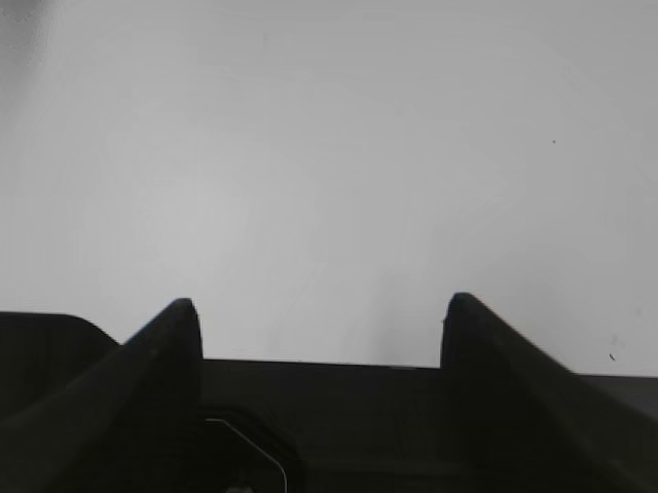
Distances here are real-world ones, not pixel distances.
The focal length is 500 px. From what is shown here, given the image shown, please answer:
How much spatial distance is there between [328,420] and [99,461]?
0.254 metres

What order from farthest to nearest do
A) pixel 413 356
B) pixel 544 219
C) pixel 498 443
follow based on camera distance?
pixel 544 219 > pixel 413 356 > pixel 498 443

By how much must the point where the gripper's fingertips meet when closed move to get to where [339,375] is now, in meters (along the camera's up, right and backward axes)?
(-0.066, 0.006, -0.193)

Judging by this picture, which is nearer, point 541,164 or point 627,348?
point 627,348

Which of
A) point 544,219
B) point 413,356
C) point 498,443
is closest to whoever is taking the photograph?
point 498,443

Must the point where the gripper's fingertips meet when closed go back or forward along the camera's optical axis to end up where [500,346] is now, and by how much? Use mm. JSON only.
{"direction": "back", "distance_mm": 28}

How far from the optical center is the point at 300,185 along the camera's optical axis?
0.348m

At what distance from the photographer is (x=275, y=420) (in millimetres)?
305

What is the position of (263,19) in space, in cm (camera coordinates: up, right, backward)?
(15.8, -5.1, -38.4)

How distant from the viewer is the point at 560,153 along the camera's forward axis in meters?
0.356

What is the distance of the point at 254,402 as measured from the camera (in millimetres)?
308

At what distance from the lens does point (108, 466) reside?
71 millimetres

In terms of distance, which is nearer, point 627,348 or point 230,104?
point 627,348

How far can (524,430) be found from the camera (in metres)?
0.080

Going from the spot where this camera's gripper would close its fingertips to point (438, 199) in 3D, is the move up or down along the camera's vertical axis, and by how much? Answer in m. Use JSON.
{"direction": "up", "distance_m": 0.045}

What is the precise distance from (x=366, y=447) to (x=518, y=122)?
24.2cm

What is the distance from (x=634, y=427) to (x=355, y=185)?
0.939ft

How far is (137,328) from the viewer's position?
1.054 feet

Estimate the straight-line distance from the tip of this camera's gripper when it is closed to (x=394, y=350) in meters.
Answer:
0.208

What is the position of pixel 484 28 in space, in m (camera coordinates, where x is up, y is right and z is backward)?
(0.150, 0.115, -0.383)

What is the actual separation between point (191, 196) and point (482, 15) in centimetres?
25.6

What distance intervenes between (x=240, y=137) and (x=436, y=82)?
14.8cm

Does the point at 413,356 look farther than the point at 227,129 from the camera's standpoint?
No

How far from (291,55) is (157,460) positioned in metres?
0.331

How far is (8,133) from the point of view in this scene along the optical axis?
0.358 metres

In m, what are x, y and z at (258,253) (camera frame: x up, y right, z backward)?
(-0.017, -0.048, -0.335)

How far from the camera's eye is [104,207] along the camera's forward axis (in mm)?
343
